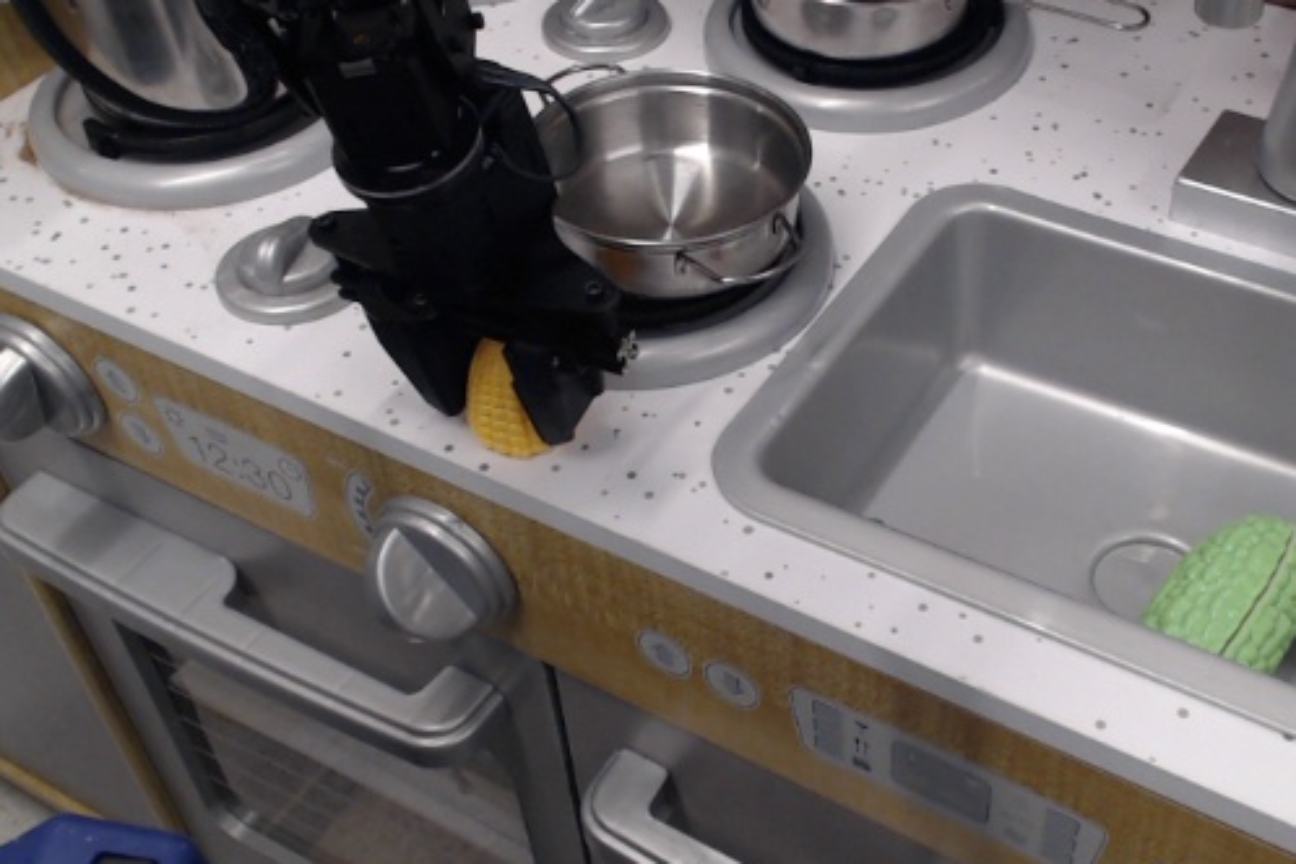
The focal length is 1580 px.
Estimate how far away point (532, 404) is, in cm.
47.0
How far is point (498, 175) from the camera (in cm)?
43.4
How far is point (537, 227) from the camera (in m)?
0.456
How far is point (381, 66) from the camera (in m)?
0.383
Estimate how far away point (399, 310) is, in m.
0.467
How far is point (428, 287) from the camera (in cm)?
44.6
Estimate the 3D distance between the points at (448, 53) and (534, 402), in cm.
11.6
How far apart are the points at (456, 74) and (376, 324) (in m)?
0.103
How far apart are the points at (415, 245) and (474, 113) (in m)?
0.041
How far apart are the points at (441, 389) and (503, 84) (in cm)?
10.9
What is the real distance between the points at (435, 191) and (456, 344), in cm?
9.7
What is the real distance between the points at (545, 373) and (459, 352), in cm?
5.9
